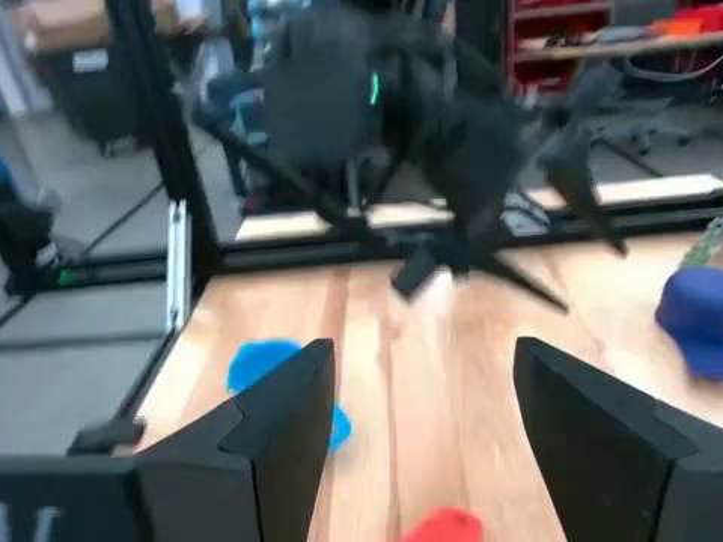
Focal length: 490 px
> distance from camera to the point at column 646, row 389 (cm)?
38 cm from the camera.
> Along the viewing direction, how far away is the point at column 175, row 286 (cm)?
About 56 cm.
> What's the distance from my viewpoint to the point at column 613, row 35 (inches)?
Depth: 114 in.
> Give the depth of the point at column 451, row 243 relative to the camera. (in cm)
About 31 cm.
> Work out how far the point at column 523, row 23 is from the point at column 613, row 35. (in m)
Somewhere around 0.66 m.
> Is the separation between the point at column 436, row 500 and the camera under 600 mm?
Yes.
